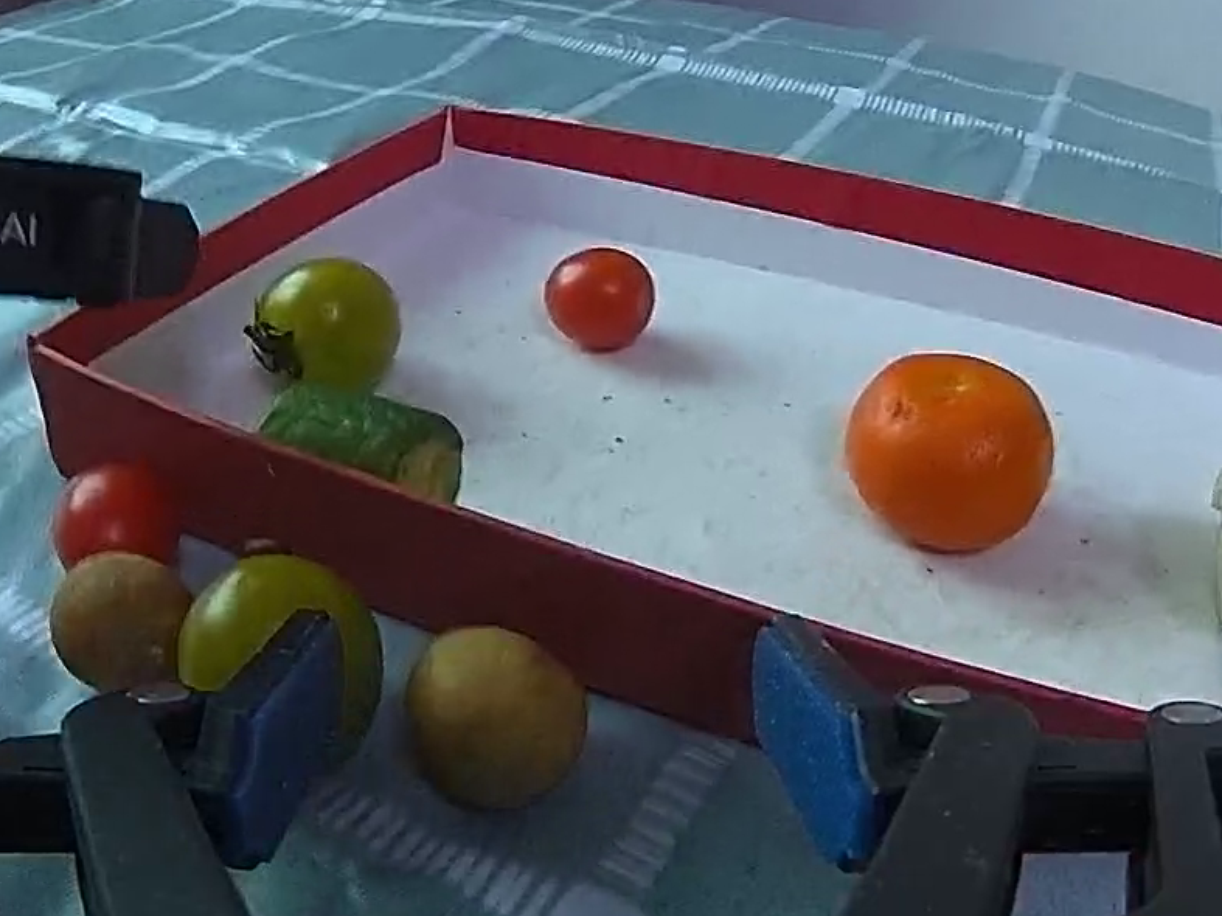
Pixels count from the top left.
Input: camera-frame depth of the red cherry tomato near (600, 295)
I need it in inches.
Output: approx. 11.5 in
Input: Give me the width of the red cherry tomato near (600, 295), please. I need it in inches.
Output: approx. 1.1 in
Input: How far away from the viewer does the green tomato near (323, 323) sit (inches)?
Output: approx. 10.3 in
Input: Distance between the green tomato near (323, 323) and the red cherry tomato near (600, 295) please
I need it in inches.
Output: approx. 2.8 in
